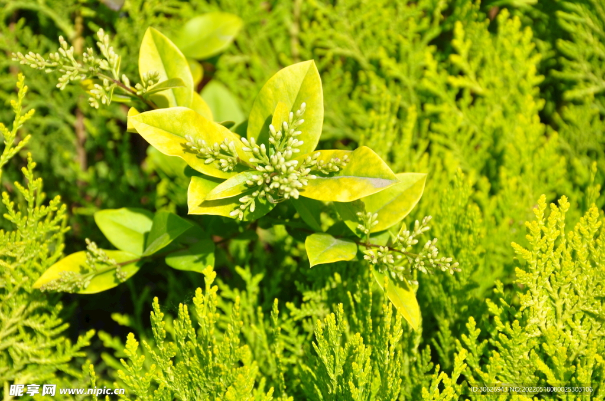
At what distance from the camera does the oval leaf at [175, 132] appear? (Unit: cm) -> Looks like 23.6 cm.
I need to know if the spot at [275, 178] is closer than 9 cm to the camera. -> no
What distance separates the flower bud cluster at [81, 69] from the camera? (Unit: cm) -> Its depth is about 24.0 cm.
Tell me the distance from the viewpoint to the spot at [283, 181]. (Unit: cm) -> Roughly 22.5 cm from the viewpoint.
